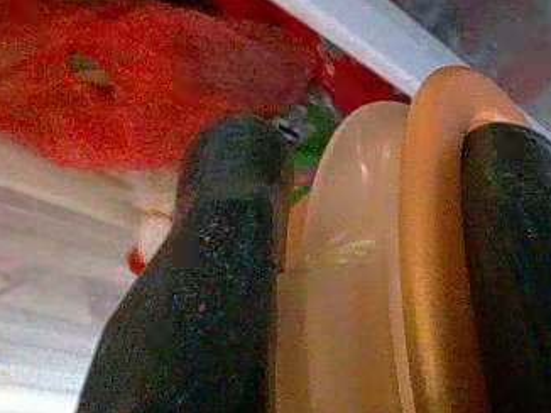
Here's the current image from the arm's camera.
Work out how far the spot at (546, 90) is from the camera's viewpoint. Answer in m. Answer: 0.437 metres
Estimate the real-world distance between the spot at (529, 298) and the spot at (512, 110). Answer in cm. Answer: 5.5 centimetres
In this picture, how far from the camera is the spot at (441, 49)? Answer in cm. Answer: 29.2 centimetres
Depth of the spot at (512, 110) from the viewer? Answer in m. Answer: 0.110 metres
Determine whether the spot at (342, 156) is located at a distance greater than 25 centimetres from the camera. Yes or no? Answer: no
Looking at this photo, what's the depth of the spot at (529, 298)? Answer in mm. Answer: 62 millimetres
